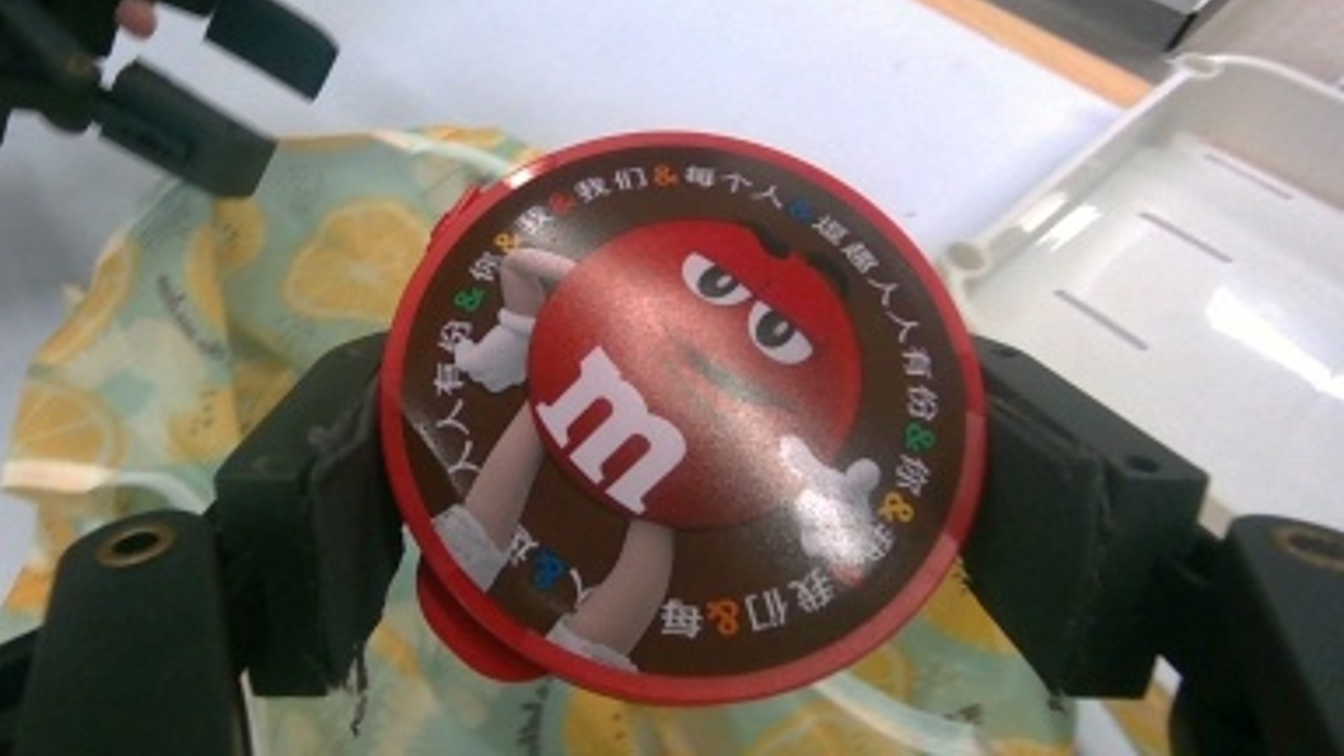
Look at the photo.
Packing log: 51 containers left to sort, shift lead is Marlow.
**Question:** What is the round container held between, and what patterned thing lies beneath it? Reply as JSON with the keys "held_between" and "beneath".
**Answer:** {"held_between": "two black gripper jaws", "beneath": "pale green material with a yellow citrus print"}

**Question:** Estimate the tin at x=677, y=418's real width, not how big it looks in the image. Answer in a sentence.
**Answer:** I'd put it at 2.5 inches.

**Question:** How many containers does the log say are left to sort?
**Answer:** There are 51 containers left to sort.

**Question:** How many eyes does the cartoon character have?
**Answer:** Two eyes

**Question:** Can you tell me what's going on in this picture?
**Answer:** A black gripper is holding a round red and brown M&M's container above a citrus-print material on a white surface, with a whitish plastic tray off to the right.

